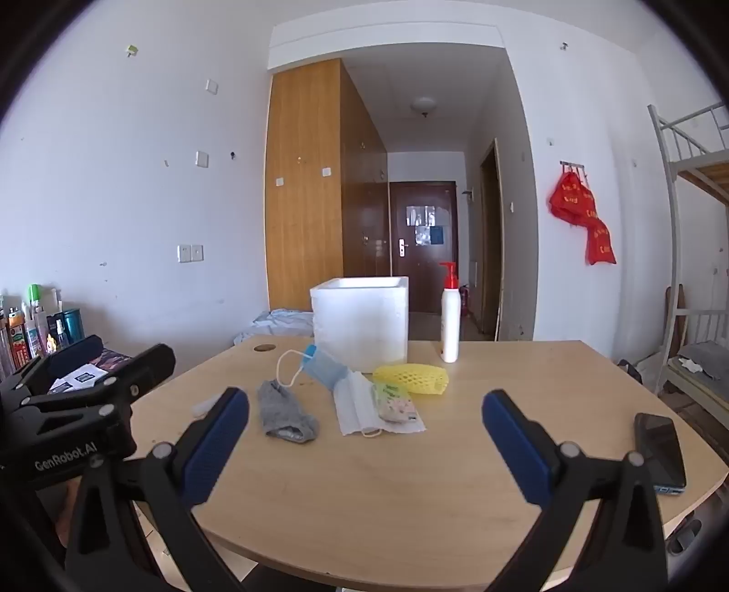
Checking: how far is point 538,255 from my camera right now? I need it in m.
It's roughly 1.448 m from the lens.

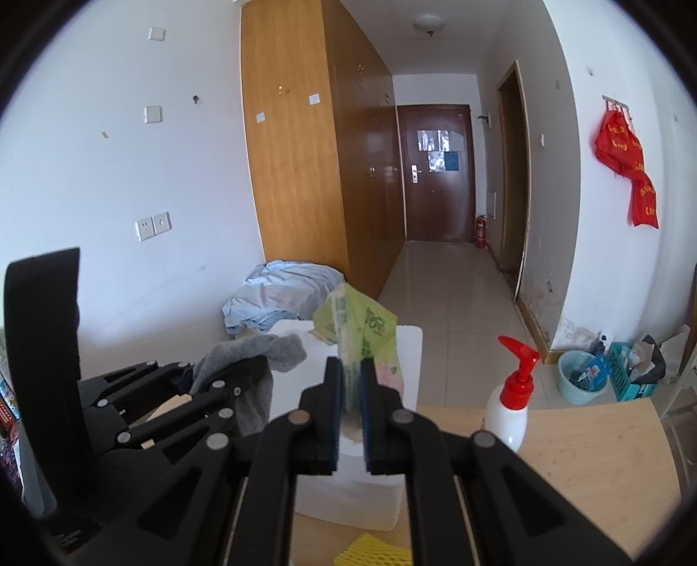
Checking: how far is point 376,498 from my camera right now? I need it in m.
It's roughly 0.148 m from the lens.

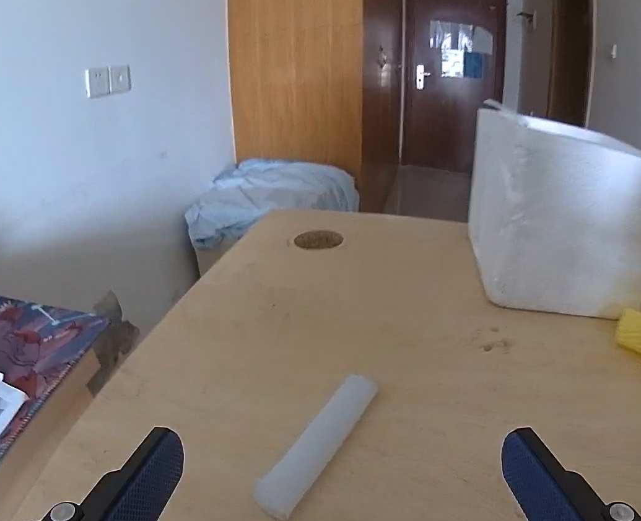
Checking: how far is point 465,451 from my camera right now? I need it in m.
It's roughly 0.184 m from the lens.

